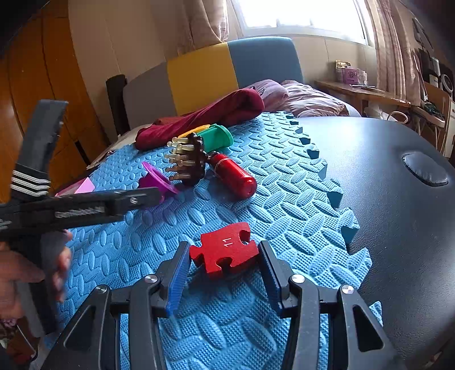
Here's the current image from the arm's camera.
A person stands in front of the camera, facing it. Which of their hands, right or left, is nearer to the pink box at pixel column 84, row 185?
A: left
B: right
B: right
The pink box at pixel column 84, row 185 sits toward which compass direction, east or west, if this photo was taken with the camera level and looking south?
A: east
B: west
A: east
